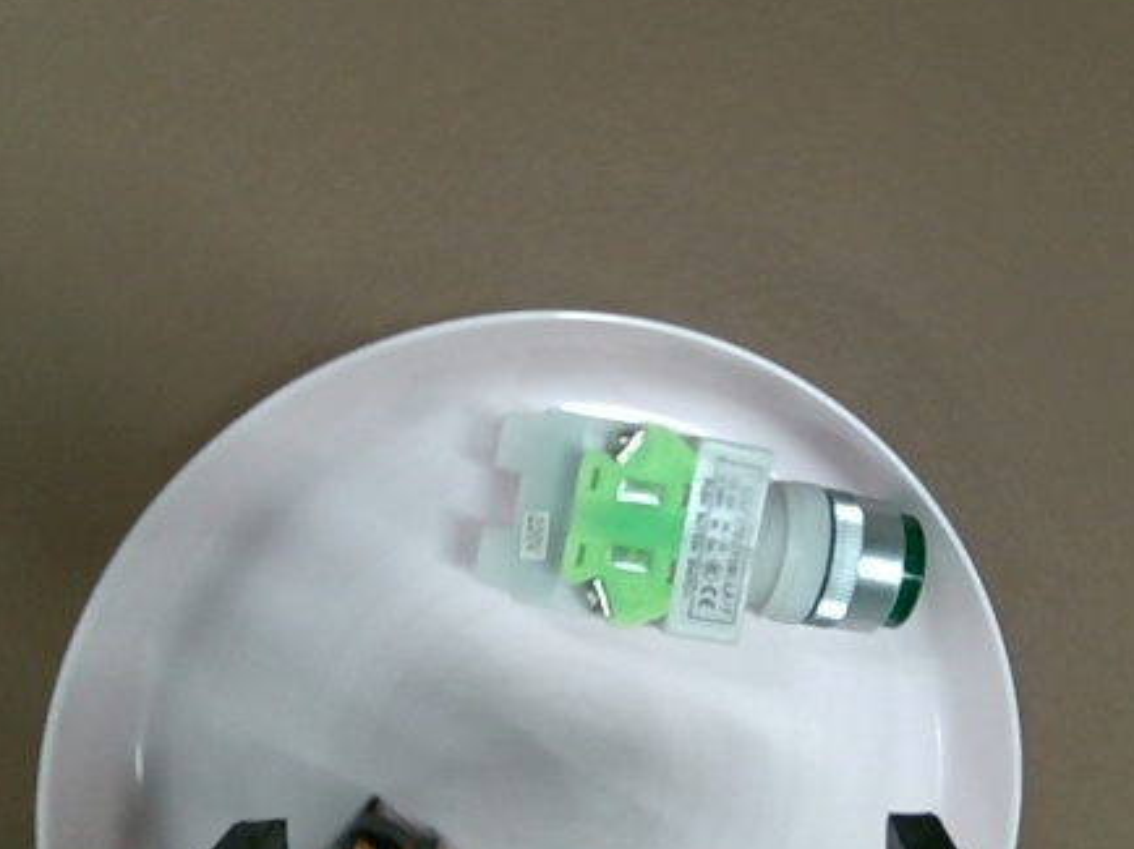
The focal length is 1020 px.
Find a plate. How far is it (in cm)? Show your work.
Location: (291, 651)
Edges: (106, 573), (1016, 799)
Size in the image = sqrt((1016 - 106)**2 + (799 - 573)**2) = 938 px
Physical size ~ 18.0 cm
Distance = focal length * physical size / size in the image = 1020 * 18.0 / 938 = 19.6 cm
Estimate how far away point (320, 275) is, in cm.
19.8
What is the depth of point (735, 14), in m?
0.210
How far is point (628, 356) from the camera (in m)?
0.193
